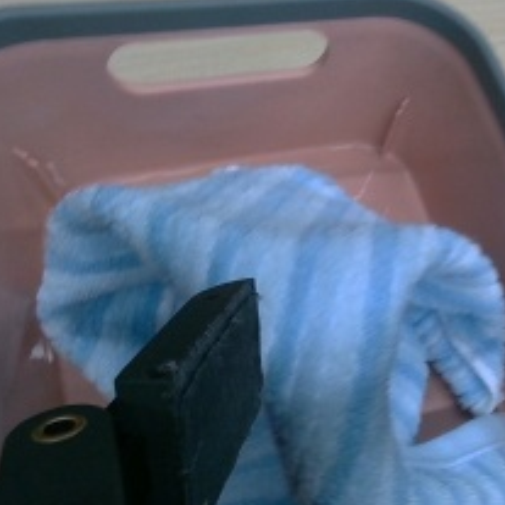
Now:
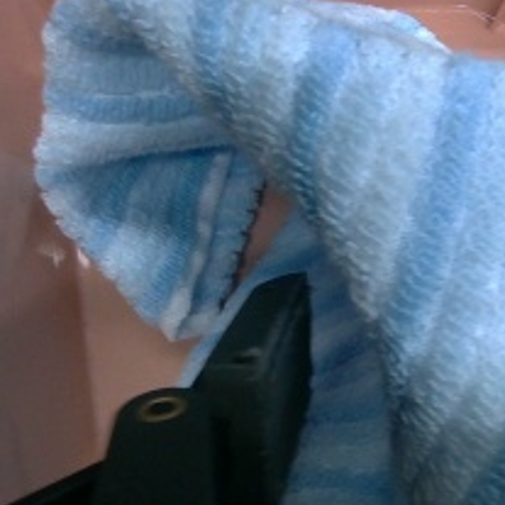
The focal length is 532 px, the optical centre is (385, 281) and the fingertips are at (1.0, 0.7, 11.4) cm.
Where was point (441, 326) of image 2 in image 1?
[295, 395]
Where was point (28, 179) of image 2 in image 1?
[29, 312]
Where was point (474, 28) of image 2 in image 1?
[366, 159]
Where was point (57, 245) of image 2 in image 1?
[50, 359]
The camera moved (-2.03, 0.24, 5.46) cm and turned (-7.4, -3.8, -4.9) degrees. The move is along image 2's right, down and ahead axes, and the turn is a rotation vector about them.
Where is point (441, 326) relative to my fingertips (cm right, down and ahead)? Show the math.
Match in image 1: (295, 395)
Lens distortion: small
Corrected for the turn = (295, 395) rotated by (7.4, 3.8, 4.9) degrees = (326, 318)
Parallax in x = 326 - 441 = -115 px
Pixels from centre = 326 - 385 = -59 px
Depth = (focal length * move right - pixels from centre * move ahead) / parallax = (532 * (-2.03) - (-59) * 5.46) / (-115) = (-1079.96 - (-322.14)) / (-115) = -757.82 / (-115) = 6.6 cm
Right of the camera = (x - centre x) * depth / focal length = (441 - 385) * 6.6 / 532 = 0.7 cm
Down from the camera = (y - centre y) * depth / focal length = (326 - 281) * 6.6 / 532 = 0.6 cm
From the fingertips = (right, down, depth) - fingertips = (0.7, 0.6, 6.6) - (1.0, 0.7, 11.4) = (-0.3, -0.1, -4.8) cm
Between the fingers? maybe
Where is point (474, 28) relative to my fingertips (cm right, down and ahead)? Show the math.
Match in image 1: (366, 159)
Lens distortion: small
Corrected for the turn = (366, 159) rotated by (7.4, 3.8, 4.9) degrees = (415, 84)
Parallax in x = 415 - 474 = -59 px
Pixels from centre = 415 - 385 = 30 px
Depth = (focal length * move right - pixels from centre * move ahead) / parallax = (532 * (-2.03) - 30 * 5.46) / (-59) = (-1079.96 - 163.8) / (-59) = -1243.76 / (-59) = 21.1 cm
Right of the camera = (x - centre x) * depth / focal length = (474 - 385) * 21.1 / 532 = 3.5 cm
Down from the camera = (y - centre y) * depth / focal length = (28 - 281) * 21.1 / 532 = -10.0 cm
From the fingertips = (right, down, depth) - fingertips = (3.5, -10.0, 21.1) - (1.0, 0.7, 11.4) = (2.5, -10.7, 9.7) cm
Between the fingers? no
